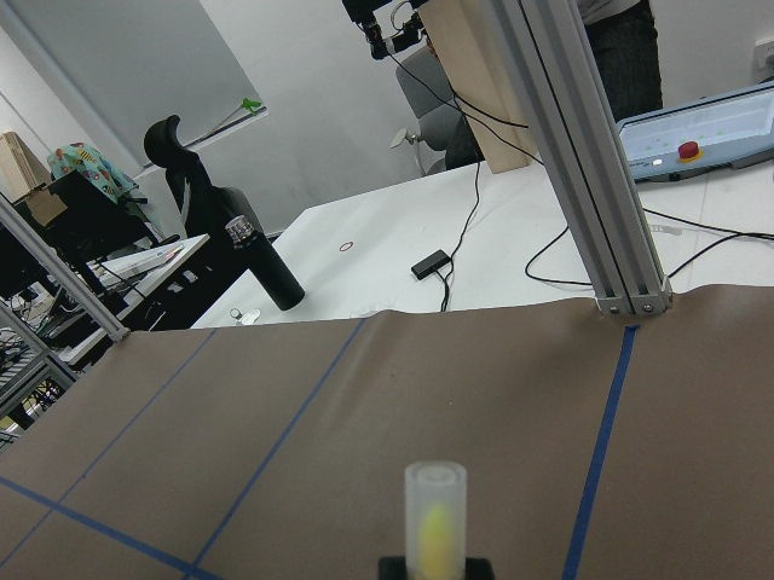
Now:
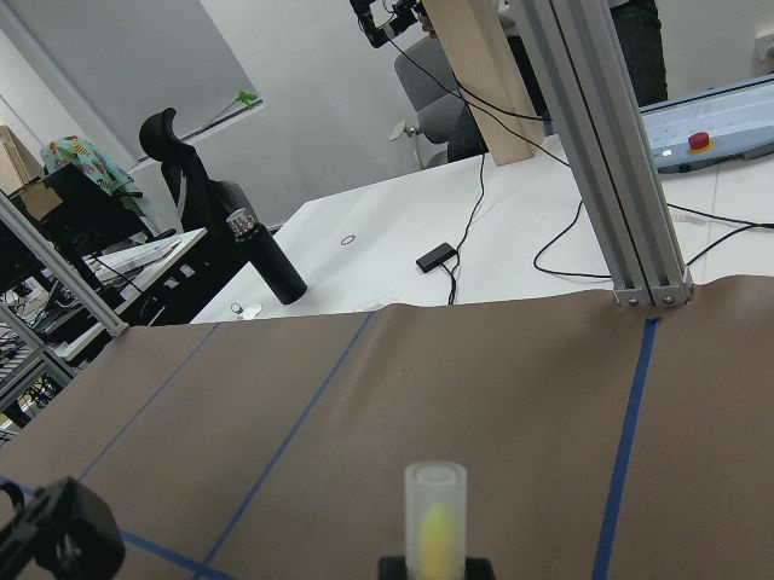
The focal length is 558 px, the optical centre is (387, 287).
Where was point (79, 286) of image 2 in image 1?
[81, 292]
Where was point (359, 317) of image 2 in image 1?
[352, 323]
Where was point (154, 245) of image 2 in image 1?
[157, 251]
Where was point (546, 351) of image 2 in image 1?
[529, 357]
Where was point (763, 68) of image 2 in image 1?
[762, 76]
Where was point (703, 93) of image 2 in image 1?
[694, 103]
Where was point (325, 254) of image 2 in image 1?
[324, 260]
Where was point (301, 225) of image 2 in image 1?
[301, 232]
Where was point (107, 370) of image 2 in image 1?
[107, 374]
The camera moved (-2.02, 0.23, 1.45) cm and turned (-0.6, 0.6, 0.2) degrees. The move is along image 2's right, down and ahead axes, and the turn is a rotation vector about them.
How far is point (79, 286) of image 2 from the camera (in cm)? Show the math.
In image 1: (81, 292)
Lens distortion: small
Corrected for the turn = (81, 292) rotated by (0.6, -0.6, -0.2) degrees = (73, 287)
Parallax in x = 73 - 79 = -6 px, too small to triangulate
Depth by eye ≈ 125.1 cm
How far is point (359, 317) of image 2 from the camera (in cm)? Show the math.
In image 1: (352, 323)
Lens distortion: small
Corrected for the turn = (352, 323) rotated by (0.6, -0.6, -0.2) degrees = (346, 317)
Parallax in x = 346 - 359 = -13 px
Pixels from centre = 346 - 387 = -41 px
Depth = (focal length × move right - pixels from centre × move ahead) / parallax = (558 × (-2.02) - (-41) × 1.45) / (-13) = (-1127.16 - (-59.45)) / (-13) = -1067.71 / (-13) = 82.1 cm
